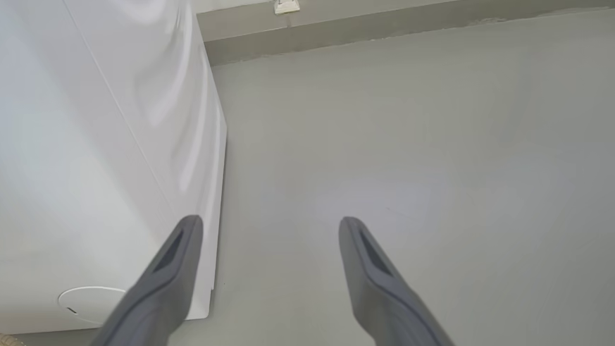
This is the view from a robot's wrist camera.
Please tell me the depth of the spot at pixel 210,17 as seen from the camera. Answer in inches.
37.5
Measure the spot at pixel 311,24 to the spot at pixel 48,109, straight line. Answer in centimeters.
79.3
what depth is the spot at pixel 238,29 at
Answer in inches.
34.8
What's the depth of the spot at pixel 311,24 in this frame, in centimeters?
88.0
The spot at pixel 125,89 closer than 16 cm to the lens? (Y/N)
N
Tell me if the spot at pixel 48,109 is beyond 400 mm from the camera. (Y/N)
N
